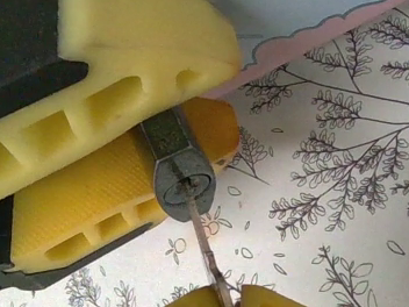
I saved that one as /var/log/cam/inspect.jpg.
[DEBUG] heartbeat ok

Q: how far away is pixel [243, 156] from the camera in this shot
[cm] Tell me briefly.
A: About 17 centimeters from the camera.
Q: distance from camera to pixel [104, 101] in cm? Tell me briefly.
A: The depth is 8 centimeters.
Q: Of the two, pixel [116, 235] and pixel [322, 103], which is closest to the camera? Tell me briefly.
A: Pixel [116, 235], it seems.
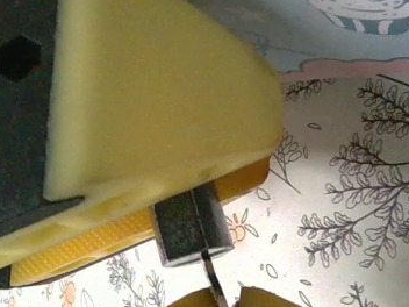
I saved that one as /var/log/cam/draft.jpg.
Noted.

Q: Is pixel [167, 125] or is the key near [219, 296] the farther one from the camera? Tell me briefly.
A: I'd go with the key near [219, 296].
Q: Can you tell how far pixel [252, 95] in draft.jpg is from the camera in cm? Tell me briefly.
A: Roughly 7 centimeters.
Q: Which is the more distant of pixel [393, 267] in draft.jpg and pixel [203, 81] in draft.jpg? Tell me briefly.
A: Pixel [393, 267] in draft.jpg.
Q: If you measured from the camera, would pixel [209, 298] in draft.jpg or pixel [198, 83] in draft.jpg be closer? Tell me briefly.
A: Pixel [198, 83] in draft.jpg, by the look of it.
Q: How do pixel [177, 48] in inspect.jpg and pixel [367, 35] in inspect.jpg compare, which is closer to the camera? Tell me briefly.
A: It's pixel [177, 48] in inspect.jpg.
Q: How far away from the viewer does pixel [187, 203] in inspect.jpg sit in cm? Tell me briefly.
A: Pixel [187, 203] in inspect.jpg sits about 10 centimeters away.
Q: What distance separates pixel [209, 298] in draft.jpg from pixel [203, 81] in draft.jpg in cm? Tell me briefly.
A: About 4 centimeters, straight-line.
